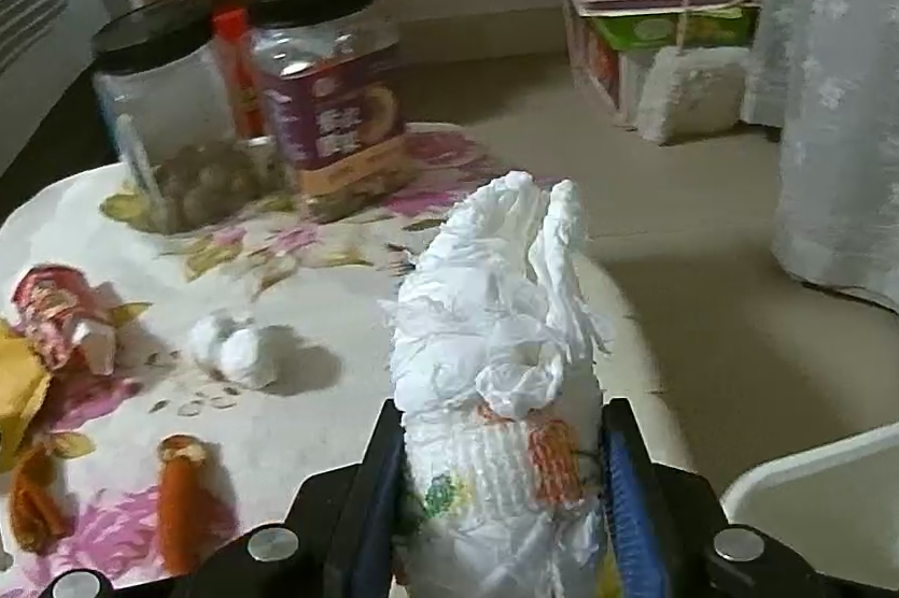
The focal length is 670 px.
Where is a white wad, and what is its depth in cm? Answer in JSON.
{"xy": [501, 532], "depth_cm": 9.2}
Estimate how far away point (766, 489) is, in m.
0.286
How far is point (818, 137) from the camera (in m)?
0.647
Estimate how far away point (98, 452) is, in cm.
31.2
